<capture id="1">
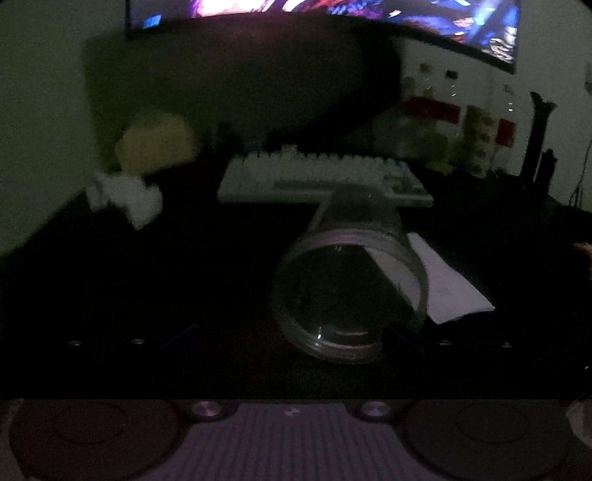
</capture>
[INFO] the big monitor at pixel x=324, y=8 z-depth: 11.1 inches
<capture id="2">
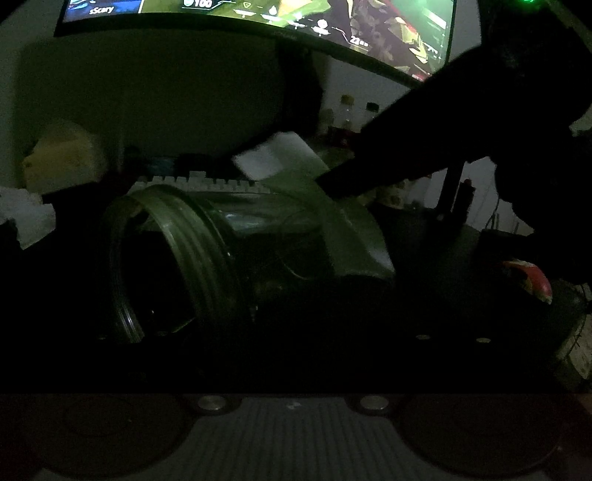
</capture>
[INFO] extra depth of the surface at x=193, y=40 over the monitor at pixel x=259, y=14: 6.6 inches
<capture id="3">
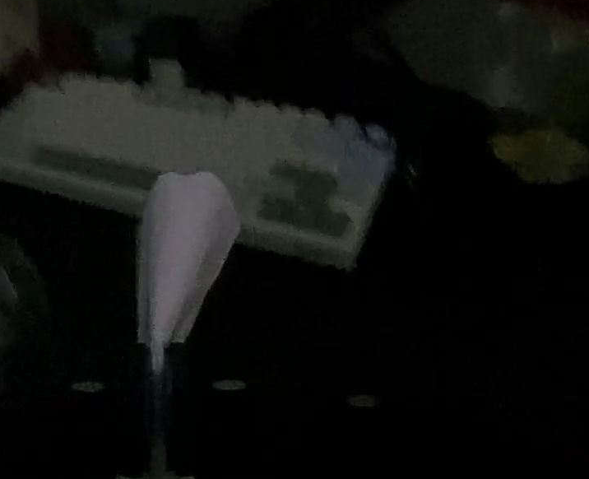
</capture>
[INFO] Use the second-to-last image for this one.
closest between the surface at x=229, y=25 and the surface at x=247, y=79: the surface at x=229, y=25
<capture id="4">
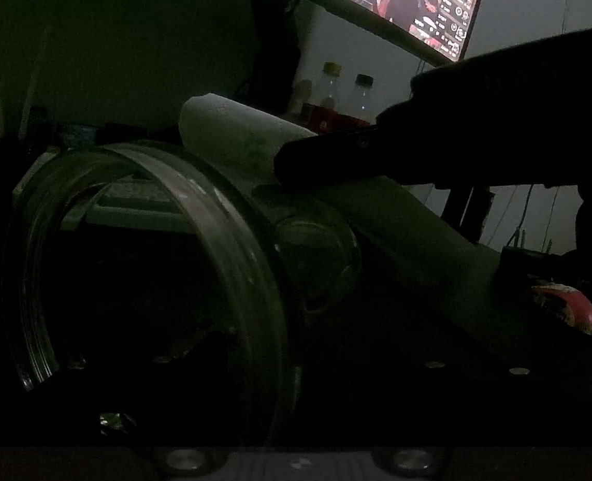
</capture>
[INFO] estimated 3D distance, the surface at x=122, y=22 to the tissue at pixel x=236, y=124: 18.4 inches
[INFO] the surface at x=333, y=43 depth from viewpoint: 25.5 inches
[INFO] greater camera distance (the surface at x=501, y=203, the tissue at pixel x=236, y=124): the surface at x=501, y=203
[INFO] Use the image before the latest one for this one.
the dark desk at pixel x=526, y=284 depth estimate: 14.1 inches
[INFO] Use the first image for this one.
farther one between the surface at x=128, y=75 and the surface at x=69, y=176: the surface at x=69, y=176
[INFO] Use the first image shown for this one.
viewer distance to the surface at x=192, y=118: 23.0 inches
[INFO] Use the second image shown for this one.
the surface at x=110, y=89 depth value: 15.8 inches
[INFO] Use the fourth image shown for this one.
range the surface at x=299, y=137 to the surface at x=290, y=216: 1.6 inches
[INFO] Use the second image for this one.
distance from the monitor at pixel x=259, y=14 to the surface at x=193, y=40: 10.5 inches
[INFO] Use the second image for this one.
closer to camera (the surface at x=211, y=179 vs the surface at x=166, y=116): the surface at x=211, y=179
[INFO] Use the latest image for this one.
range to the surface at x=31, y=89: 17.8 inches
